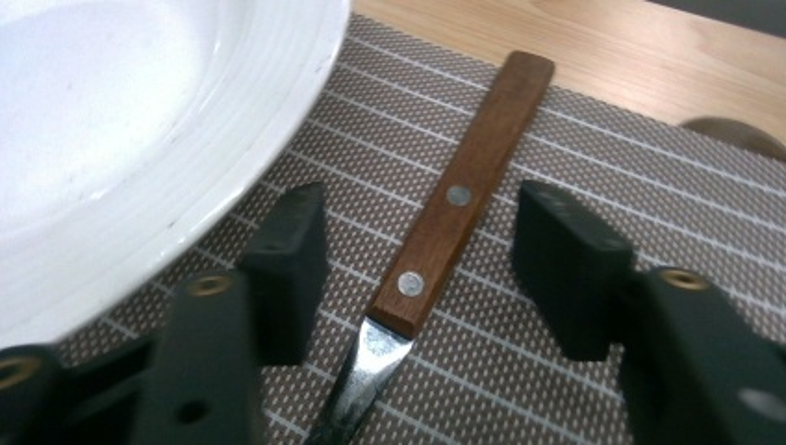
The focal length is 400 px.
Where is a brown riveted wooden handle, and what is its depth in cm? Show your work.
Pixel: (443, 227)
Edge pixels: (440, 179), (484, 203)
Apparent size = √((484 − 440)² + (203 − 179)²) = 50 px
Actual size ≈ 1.3 cm
Depth = focal length × actual size / apparent size = 400 × 1.3 / 50 = 10.4 cm
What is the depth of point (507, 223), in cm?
11.4
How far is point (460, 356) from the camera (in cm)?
9.8
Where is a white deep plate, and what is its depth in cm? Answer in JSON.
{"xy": [160, 93], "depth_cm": 12.5}
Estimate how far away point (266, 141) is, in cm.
8.1
